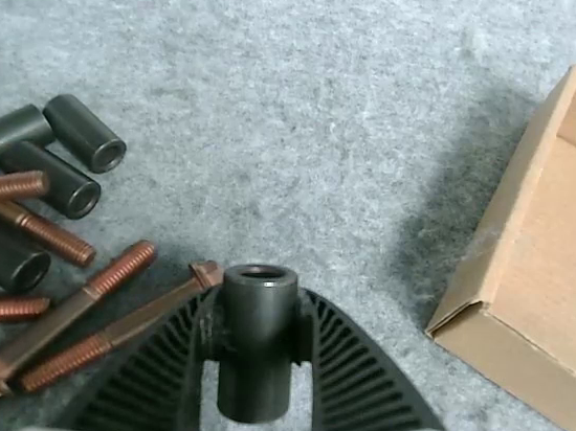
Q: Is the box wall at pixel column 554, row 274 nearer to the camera than the black sleeve at pixel column 256, row 361, or the other way round?
A: The black sleeve
Q: Report the depth value at the spot at column 376, row 245. Round it.
A: 20cm
Q: Along the viewing direction, how far away is the spot at column 205, row 45? Round it.
A: 24cm
Q: Where along the depth axis is the spot at column 104, row 153, counting from the camera? Round it.
A: 19cm
